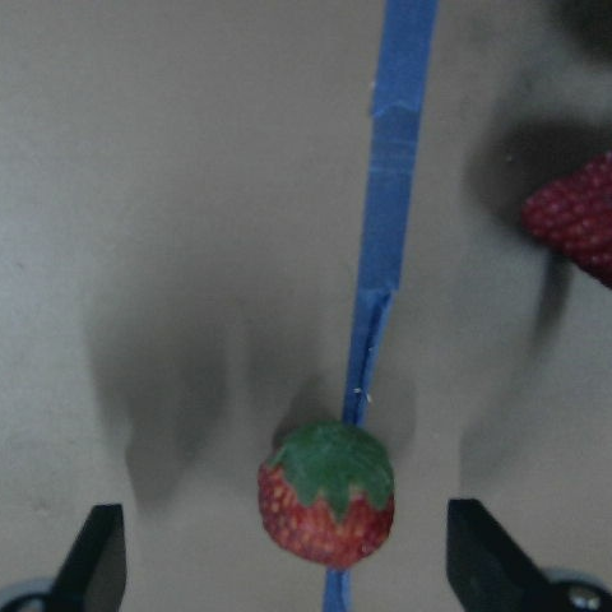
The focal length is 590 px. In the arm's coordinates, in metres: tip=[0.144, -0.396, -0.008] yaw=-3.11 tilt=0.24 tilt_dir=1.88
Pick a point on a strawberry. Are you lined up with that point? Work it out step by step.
Strawberry: at (328, 481)
Where the gripper would land: (282, 521)
Error right in the picture ≈ 0.007 m
Error up in the picture ≈ 0.030 m
Picture right, in the arm's axes = (cos(yaw), sin(yaw)) = (cos(-3.11), sin(-3.11)) = (-1.000, -0.032)
Picture up, in the arm's axes = (-sin(yaw), cos(yaw)) = (0.032, -1.000)
Move = error right × picture right + error up × picture up = 0.007 × (-1.000, -0.032) + 0.030 × (0.032, -1.000) = (-0.006, -0.030) m
New position = tip + move = (0.144, -0.396) + (-0.006, -0.030) = (0.138, -0.426) m
Distance to move = √((-0.006)² + (-0.030)²) = 0.031 m
Lined up (within 0.02 m)? 0.031 ≥ 0.02, so no
